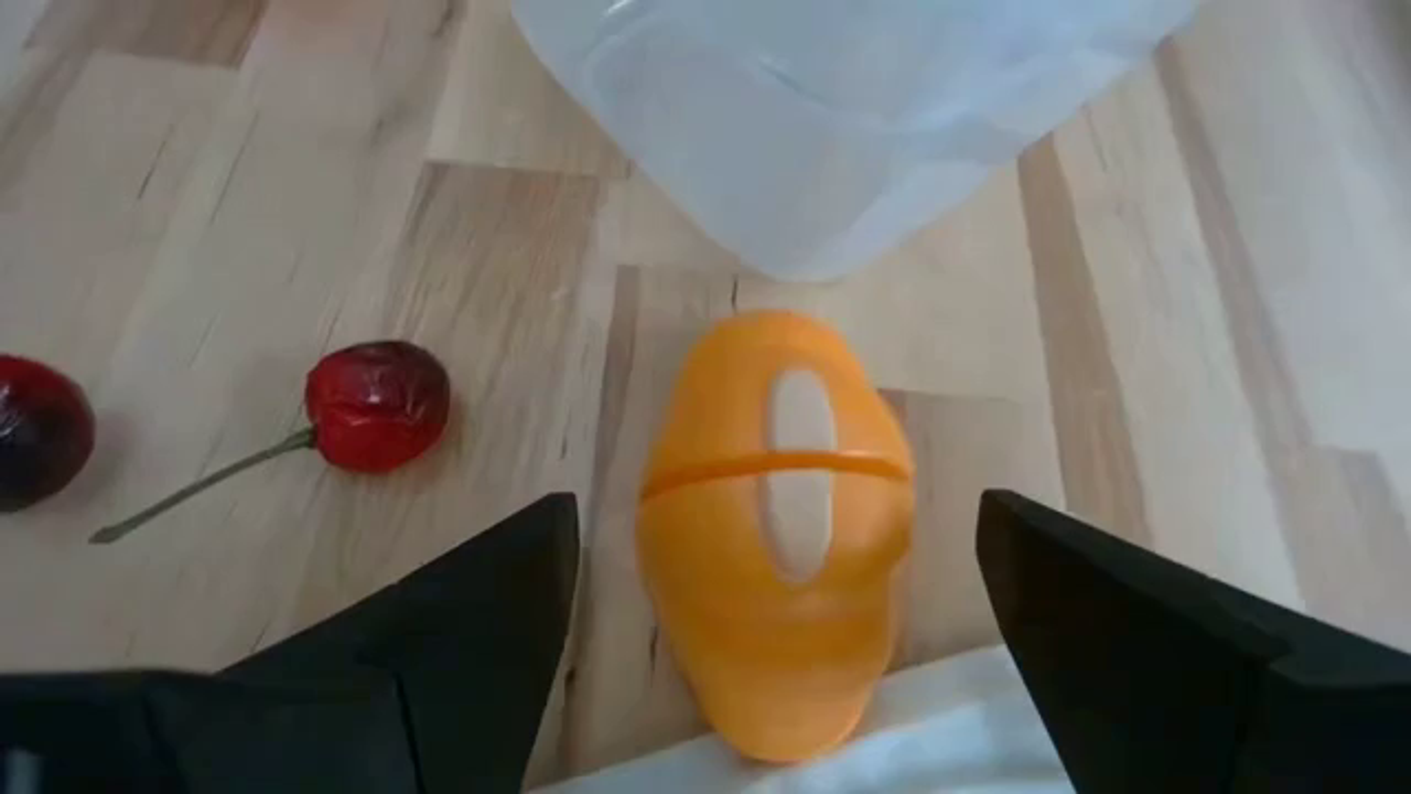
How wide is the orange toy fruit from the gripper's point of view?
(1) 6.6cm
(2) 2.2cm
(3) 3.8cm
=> 3
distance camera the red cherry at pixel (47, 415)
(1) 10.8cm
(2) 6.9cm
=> 1
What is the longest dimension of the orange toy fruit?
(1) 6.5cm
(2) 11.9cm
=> 1
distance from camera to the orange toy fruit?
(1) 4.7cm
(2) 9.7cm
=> 2
